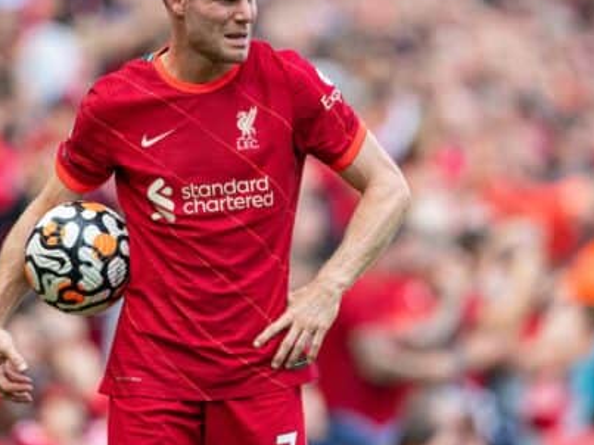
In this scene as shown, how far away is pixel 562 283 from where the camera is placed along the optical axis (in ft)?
94.9

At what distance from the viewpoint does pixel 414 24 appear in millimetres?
38227

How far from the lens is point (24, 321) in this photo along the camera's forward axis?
73.7ft

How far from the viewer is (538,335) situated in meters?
26.8

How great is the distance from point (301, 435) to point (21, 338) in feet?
22.8

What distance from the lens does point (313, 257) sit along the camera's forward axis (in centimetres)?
2647

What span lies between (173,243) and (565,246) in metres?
16.6

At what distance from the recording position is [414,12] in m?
38.8

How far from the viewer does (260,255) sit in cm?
1501

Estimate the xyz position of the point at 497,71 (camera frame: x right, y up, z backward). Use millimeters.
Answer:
(1852, 1396, -38240)

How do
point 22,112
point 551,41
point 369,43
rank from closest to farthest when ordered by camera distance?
point 22,112 → point 369,43 → point 551,41

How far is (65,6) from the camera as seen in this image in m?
31.8

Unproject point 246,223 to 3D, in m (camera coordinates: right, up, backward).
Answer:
(-0.18, 0.00, -14.92)

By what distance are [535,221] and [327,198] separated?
291 centimetres

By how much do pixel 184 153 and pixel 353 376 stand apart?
372 inches

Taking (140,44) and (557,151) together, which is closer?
(140,44)

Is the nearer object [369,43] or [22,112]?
[22,112]

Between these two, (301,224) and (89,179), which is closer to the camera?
(89,179)

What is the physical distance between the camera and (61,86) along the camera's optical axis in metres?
28.8

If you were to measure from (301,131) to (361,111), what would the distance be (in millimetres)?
16950

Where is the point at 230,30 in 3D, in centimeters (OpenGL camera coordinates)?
(-23, 68, -1463)

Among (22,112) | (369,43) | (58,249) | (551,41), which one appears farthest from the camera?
(551,41)

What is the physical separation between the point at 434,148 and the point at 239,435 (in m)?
17.7
